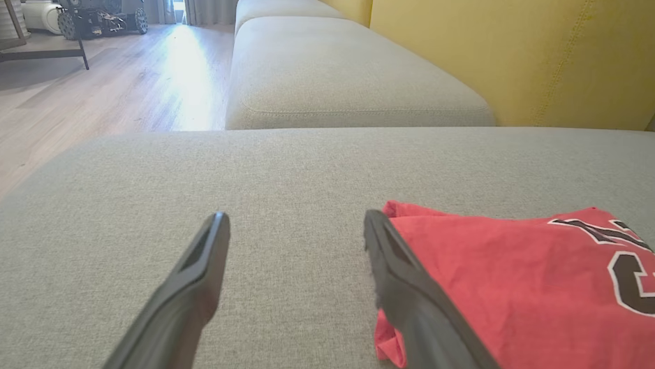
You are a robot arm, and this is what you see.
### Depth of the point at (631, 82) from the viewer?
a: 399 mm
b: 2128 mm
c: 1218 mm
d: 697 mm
d

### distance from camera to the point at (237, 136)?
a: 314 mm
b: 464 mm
b

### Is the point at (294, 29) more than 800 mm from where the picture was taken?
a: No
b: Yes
b

